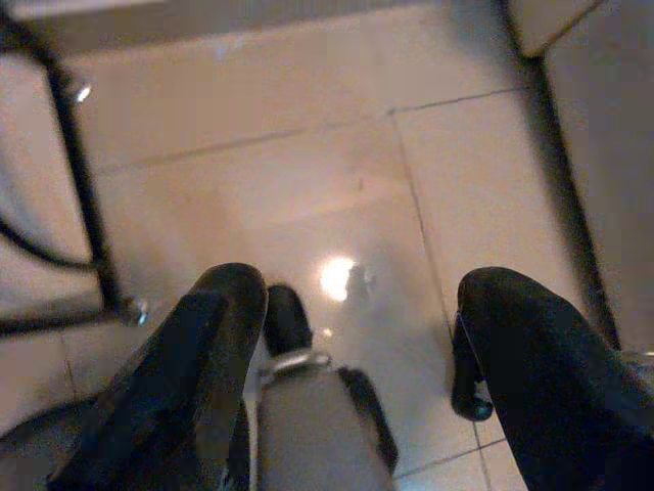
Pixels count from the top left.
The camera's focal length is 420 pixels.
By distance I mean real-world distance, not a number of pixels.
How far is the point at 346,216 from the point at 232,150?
20 cm

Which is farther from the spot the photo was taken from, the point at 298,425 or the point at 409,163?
The point at 409,163

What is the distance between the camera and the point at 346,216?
65 cm

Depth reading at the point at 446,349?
66 cm

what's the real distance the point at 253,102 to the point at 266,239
21 cm

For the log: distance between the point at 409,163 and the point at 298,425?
52 cm

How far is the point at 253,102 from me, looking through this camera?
64 cm

